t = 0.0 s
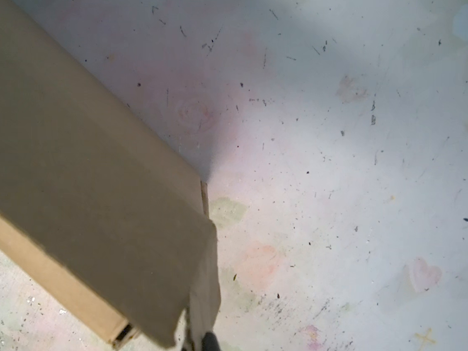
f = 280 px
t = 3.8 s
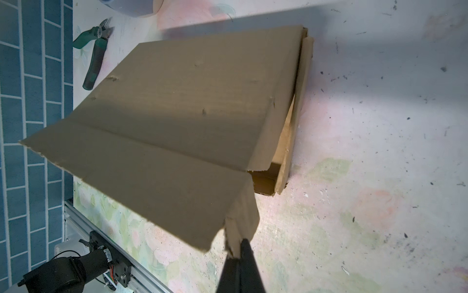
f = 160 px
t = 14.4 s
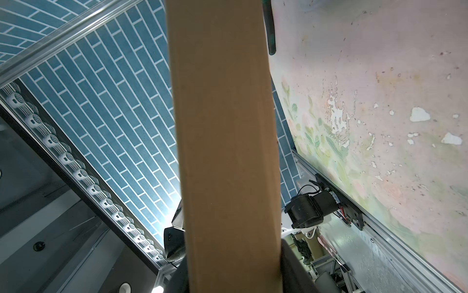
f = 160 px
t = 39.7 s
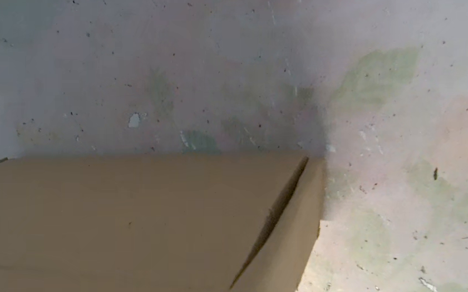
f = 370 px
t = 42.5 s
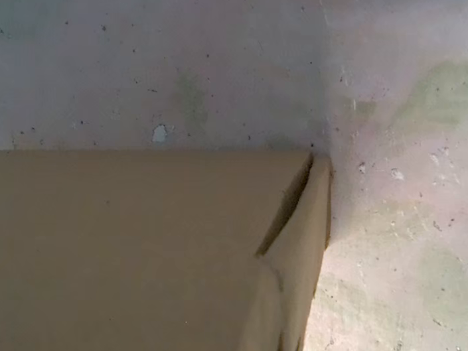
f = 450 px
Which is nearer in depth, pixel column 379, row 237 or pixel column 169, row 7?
pixel column 379, row 237
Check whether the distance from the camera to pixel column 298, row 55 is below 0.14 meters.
No.
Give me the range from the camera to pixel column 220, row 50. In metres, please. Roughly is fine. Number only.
0.27
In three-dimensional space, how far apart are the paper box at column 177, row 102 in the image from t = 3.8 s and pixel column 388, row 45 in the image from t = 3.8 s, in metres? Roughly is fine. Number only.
0.23
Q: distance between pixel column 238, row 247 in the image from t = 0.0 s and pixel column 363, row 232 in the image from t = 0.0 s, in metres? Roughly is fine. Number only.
0.13
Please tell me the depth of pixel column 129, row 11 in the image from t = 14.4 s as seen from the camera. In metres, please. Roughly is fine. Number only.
0.56
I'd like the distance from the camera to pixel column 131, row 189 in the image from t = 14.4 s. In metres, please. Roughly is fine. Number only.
0.76
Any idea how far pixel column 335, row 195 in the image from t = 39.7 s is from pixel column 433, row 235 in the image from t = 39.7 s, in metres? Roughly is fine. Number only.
0.06
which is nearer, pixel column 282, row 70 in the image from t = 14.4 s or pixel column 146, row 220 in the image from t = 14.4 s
pixel column 282, row 70 in the image from t = 14.4 s
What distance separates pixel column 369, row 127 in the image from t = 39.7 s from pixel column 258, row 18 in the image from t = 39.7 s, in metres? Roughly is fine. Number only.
0.10
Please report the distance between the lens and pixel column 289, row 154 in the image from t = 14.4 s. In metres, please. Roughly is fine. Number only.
0.79
